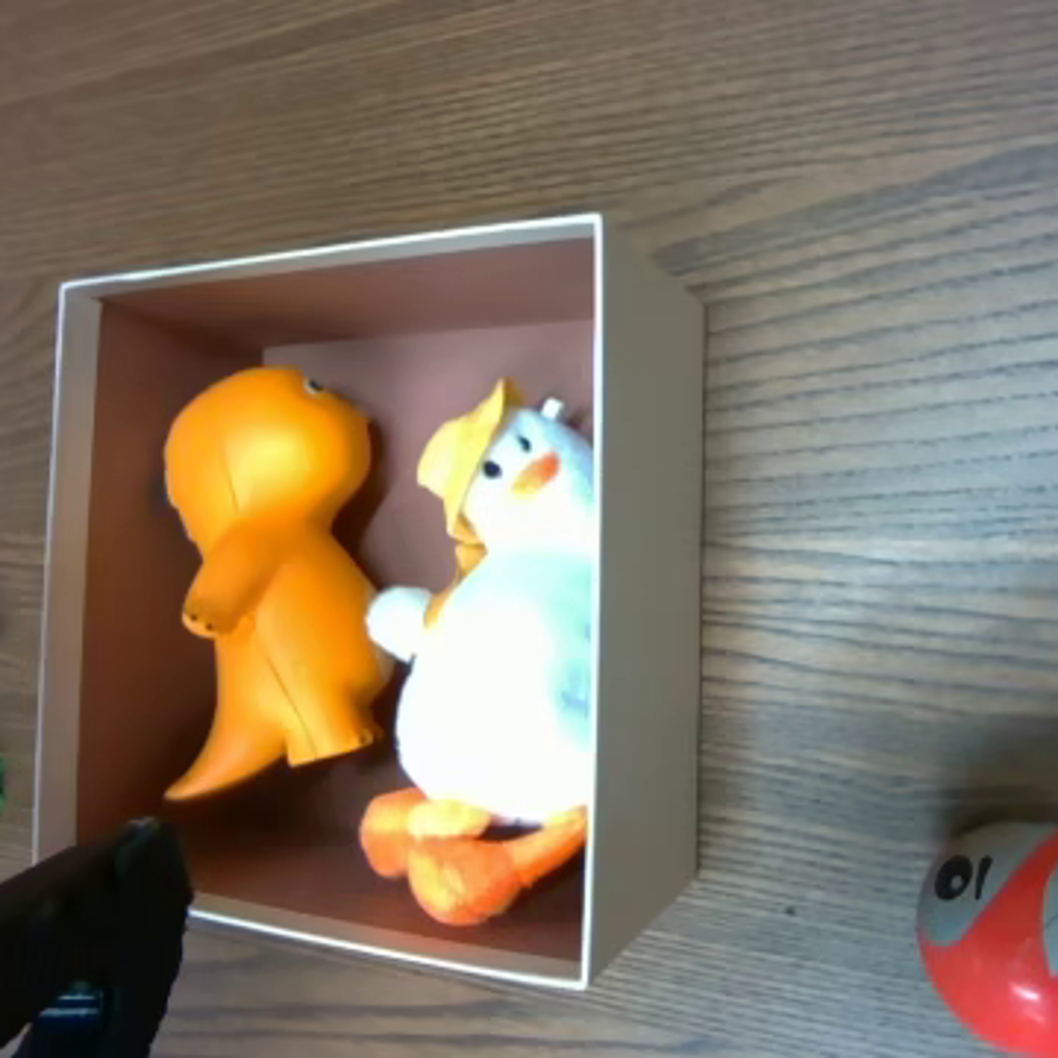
Is the red toy less or more of a hazard to an arm working on the right side of the view than to one on the left?
More.
A hand reaching in from which edge of the photo is more likely to knock the red toy, left or right?
Right.
